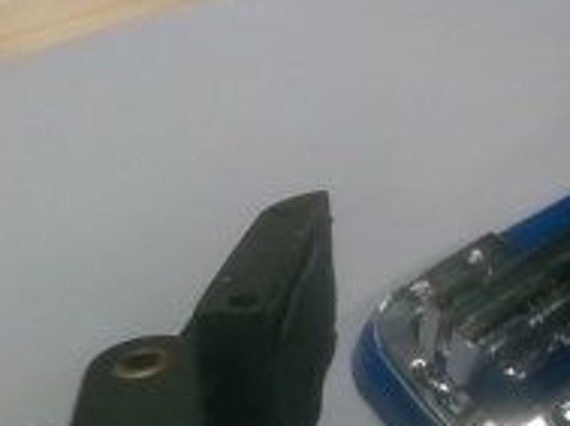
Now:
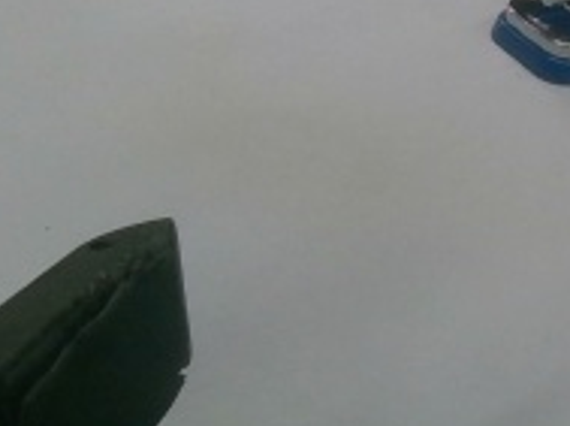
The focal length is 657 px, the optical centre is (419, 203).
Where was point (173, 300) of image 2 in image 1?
on the gripper
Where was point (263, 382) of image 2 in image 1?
out of view
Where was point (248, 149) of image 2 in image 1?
out of view
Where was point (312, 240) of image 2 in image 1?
out of view
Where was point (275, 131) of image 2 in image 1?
out of view
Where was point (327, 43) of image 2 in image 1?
out of view
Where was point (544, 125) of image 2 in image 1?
out of view
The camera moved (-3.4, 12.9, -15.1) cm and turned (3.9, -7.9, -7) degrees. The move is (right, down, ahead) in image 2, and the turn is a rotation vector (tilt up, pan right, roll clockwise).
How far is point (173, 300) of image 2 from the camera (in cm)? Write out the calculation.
Match in image 1: it moves with the camera, so can't triangulate
Depth by eye: about 8.4 cm
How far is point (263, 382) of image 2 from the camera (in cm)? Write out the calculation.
Match in image 1: out of view, so can't triangulate
Depth by eye: about 16.9 cm
